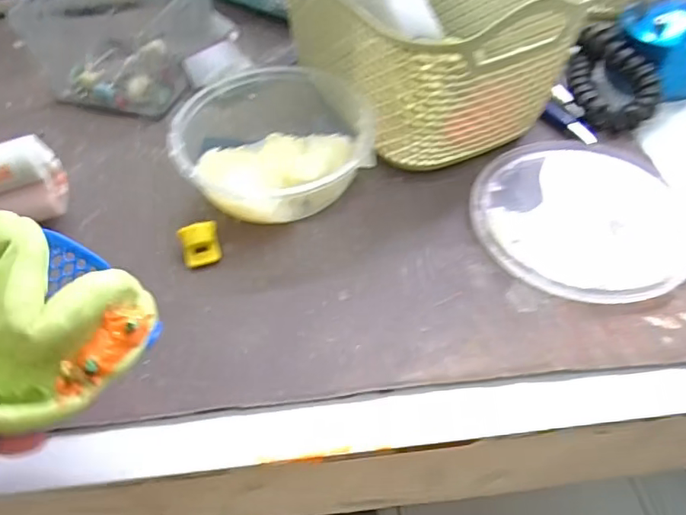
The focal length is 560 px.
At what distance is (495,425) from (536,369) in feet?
0.098

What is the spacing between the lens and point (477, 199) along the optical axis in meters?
0.297

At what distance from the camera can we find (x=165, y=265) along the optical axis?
273 millimetres

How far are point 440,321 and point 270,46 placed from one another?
0.259 meters

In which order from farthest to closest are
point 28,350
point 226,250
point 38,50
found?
point 38,50, point 226,250, point 28,350

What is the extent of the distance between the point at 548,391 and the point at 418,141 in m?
0.135

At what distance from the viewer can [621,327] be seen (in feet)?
0.835

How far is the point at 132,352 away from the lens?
186 mm

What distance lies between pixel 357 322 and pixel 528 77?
14.8 centimetres

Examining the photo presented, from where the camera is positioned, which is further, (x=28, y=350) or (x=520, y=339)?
(x=520, y=339)

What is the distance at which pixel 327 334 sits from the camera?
24.8 centimetres

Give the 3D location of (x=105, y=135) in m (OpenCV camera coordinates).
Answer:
(-0.148, -0.076, 0.336)

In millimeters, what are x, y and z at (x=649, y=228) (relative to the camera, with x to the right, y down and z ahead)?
(149, -14, 286)

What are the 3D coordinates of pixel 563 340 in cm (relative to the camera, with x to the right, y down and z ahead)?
(9.4, 3.6, 24.7)

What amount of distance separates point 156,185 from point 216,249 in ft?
0.214

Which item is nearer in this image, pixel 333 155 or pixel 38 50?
pixel 333 155

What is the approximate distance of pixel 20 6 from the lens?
31.8cm

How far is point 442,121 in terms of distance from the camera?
28.1cm

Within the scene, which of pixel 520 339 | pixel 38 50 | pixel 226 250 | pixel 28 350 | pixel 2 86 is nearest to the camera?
pixel 28 350

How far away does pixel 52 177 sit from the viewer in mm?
273

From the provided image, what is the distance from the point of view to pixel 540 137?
33.3 cm

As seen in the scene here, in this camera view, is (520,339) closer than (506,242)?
Yes

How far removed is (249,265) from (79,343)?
0.106 m
